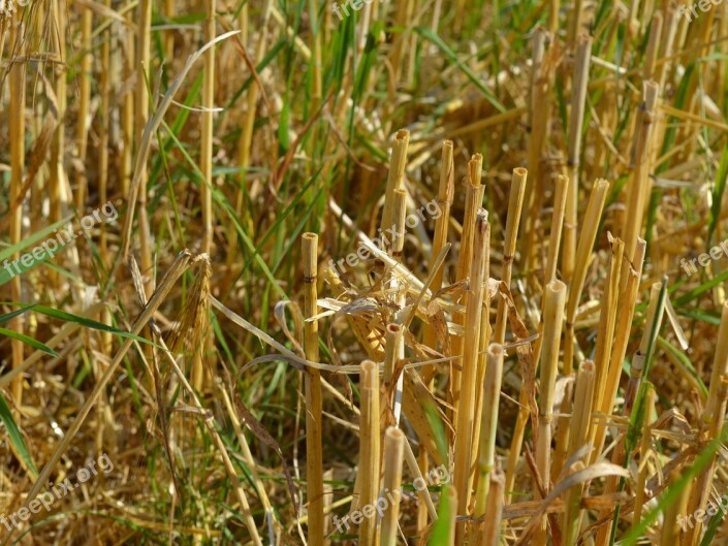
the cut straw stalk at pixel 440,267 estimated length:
140 mm
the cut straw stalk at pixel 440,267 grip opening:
5 mm
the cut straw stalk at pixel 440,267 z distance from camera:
527 mm
